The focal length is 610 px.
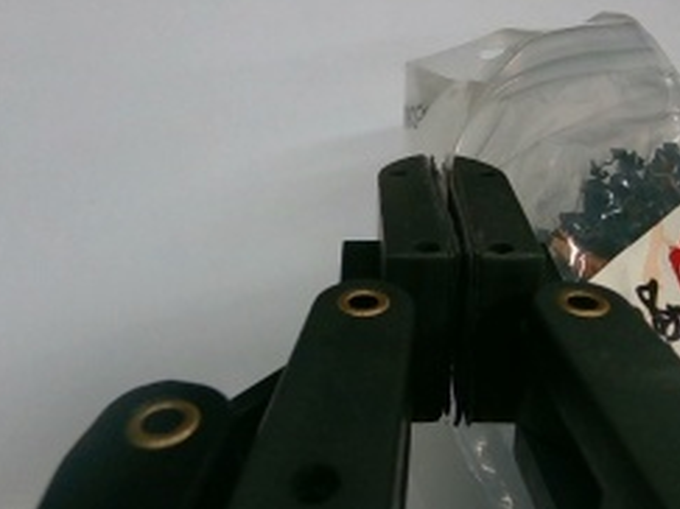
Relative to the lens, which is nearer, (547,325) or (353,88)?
(547,325)

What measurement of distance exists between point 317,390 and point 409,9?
0.949ft

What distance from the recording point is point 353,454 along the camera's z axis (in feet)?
0.184

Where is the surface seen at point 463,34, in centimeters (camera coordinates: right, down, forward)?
(6.4, -11.4, 30.9)

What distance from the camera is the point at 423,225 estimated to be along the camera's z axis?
9.3 cm

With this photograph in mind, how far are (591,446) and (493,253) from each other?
3.2 centimetres

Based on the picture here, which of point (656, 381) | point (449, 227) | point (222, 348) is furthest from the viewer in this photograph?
point (222, 348)

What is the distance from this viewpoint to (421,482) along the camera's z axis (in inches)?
6.52

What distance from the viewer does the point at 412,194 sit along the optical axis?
0.341 feet

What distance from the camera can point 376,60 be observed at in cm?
28.1

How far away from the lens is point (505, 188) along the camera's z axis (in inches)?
4.06

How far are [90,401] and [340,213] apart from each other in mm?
98

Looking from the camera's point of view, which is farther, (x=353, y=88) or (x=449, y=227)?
(x=353, y=88)

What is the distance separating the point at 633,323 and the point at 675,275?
0.095 metres

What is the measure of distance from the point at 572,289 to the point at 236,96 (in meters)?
0.195

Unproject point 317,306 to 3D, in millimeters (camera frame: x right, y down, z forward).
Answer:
(-3, 7, 79)

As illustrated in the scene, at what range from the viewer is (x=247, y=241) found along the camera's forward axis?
204mm

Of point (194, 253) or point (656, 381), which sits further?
point (194, 253)

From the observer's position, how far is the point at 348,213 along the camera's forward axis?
0.218 meters

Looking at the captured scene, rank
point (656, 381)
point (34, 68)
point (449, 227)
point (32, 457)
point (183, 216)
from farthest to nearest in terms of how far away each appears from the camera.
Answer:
point (34, 68) → point (183, 216) → point (32, 457) → point (449, 227) → point (656, 381)

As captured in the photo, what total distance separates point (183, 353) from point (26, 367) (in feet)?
0.129

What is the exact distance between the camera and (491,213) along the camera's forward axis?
0.095 metres

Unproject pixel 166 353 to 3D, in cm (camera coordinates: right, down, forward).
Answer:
(-4.8, 2.8, 17.6)
